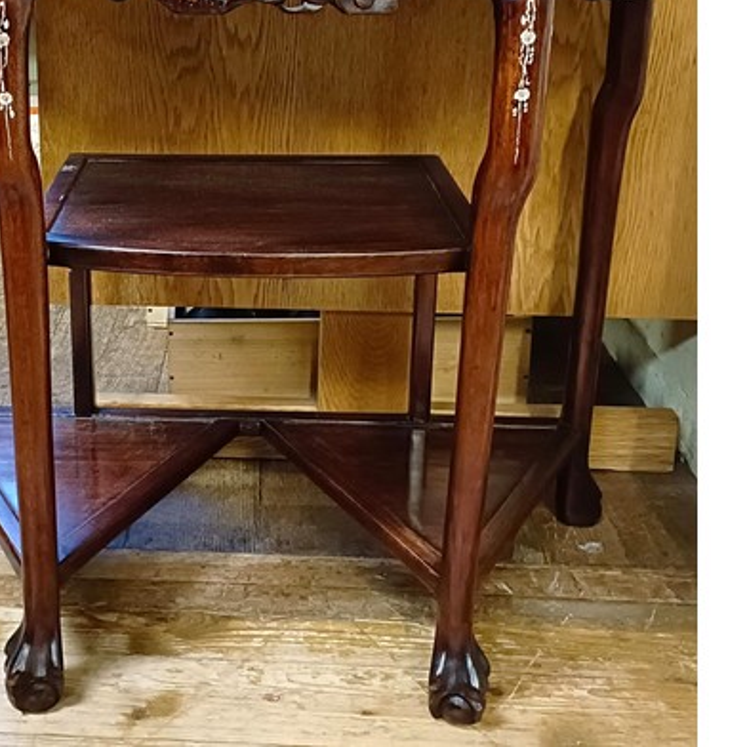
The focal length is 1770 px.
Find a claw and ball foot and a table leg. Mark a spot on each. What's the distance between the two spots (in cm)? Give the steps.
Claw and ball foot: pixel (33, 673), depth ≈ 171.2 cm
Table leg: pixel (492, 275), depth ≈ 160.1 cm
Gap in the image plane ≈ 57.6 cm
Depth gap = 171.2 - 160.1 = 11.1 cm
Straight-line distance = √(gap in the image plane² + depth gap²) = √(57.6² + 11.1²) = 58.7 cm
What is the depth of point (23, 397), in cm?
164.5
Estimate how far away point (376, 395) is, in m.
2.231
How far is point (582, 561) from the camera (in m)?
1.982
